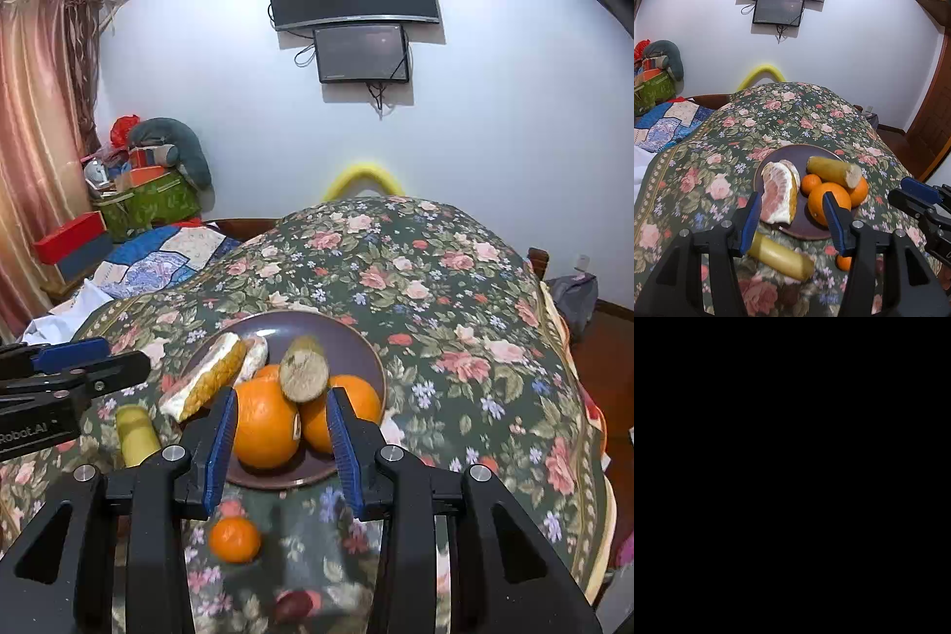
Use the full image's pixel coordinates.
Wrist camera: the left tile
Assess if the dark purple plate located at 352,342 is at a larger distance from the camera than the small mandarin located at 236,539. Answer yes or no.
yes
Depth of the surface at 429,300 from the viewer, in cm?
42.4 cm
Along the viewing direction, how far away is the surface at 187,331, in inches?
13.7 in
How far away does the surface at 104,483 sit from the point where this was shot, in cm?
5.7 cm
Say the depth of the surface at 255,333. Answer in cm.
32.5 cm
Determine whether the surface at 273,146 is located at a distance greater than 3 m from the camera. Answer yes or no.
no
